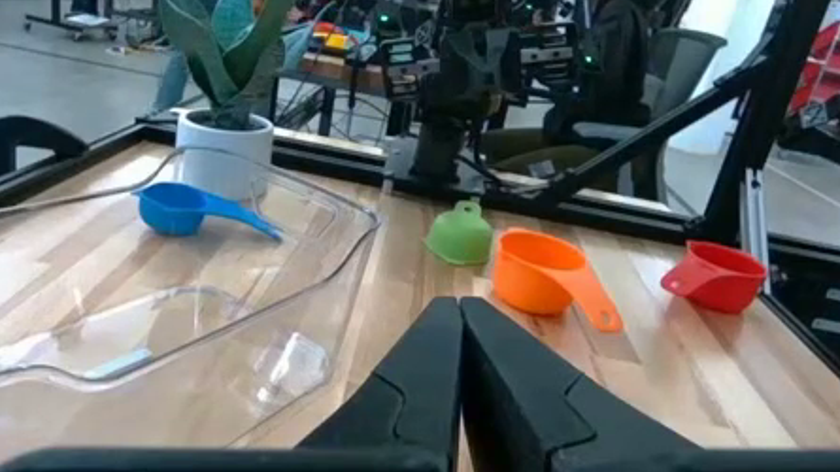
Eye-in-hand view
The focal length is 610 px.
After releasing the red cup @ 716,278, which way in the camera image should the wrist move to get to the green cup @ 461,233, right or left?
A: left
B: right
A

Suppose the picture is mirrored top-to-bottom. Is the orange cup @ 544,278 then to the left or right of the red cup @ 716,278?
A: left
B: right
A

